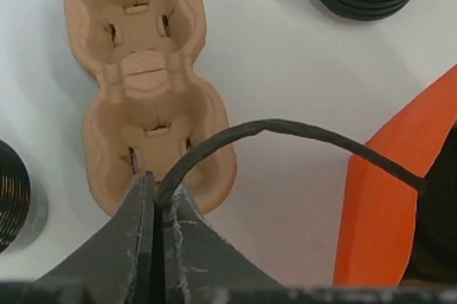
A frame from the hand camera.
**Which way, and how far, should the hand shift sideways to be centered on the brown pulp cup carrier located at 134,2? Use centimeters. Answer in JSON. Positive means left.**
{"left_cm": 2.3}

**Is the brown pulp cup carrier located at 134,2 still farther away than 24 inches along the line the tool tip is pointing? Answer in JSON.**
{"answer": false}

